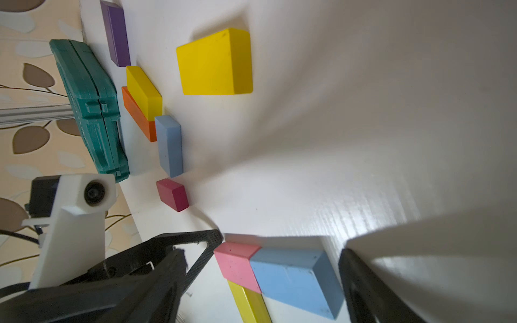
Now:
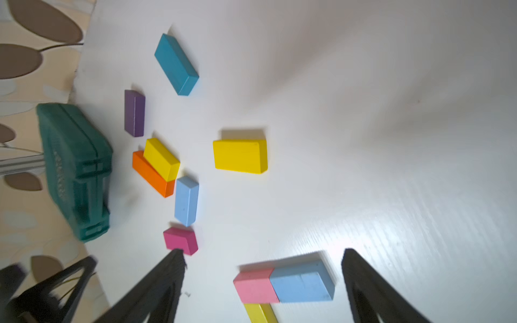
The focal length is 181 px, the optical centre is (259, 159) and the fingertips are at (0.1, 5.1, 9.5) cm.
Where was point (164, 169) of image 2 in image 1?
[143, 104]
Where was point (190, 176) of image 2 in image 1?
[171, 114]
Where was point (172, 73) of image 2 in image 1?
out of view
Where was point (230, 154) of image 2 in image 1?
[196, 65]
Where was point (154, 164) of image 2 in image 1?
[136, 99]
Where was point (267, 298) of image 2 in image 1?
[249, 284]
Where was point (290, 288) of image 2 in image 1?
[276, 282]
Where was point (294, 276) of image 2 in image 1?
[279, 266]
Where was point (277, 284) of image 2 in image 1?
[258, 271]
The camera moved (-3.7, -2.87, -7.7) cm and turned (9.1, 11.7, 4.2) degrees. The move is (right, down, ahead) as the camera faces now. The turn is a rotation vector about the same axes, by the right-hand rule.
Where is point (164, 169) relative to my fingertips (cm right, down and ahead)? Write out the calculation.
Match in image 1: (143, 104)
Lens distortion: small
Without the rotation = (143, 104) rotated by (-9.1, -11.7, -4.2) degrees = (84, 139)
Shift in x = 84 - 164 = -80 px
Pixels from centre = 84 - 259 = -175 px
Depth = (focal length * move right - pixels from centre * move ahead) / shift = (181 * (-3.7) - (-175) * (-7.7)) / (-80) = (-669.7 - 1347.5) / (-80) = -2017.2 / (-80) = 25.2 cm
Right of the camera: about -13.3 cm
Down from the camera: about 1.2 cm
Offset = (right, down, depth) - fingertips = (-13.3, 1.2, 25.2) - (0.1, 5.1, 9.5) = (-13.4, -3.9, 15.7) cm
Is that point where the fingertips would close? no
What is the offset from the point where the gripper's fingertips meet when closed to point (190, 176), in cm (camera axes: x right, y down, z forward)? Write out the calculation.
Match in image 1: (171, 114)
Lens distortion: small
Without the rotation = (171, 114) rotated by (-9.1, -11.7, -4.2) degrees = (120, 148)
Shift in x = 120 - 190 = -70 px
Pixels from centre = 120 - 259 = -139 px
Depth = (focal length * move right - pixels from centre * move ahead) / shift = (181 * (-3.7) - (-139) * (-7.7)) / (-70) = (-669.7 - 1070.3) / (-70) = -1740 / (-70) = 24.9 cm
Right of the camera: about -9.6 cm
Down from the camera: about 2.1 cm
Offset = (right, down, depth) - fingertips = (-9.6, 2.1, 24.9) - (0.1, 5.1, 9.5) = (-9.7, -3.0, 15.4) cm
Is that point where the fingertips would close? no
